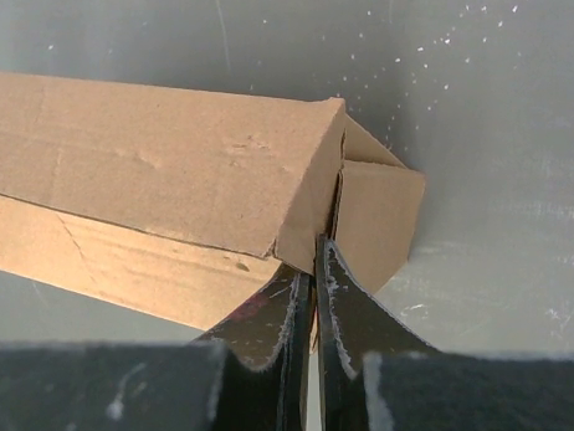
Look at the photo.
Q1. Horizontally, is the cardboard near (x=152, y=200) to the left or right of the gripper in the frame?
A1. left

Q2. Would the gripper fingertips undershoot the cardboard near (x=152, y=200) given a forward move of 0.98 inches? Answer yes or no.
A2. no

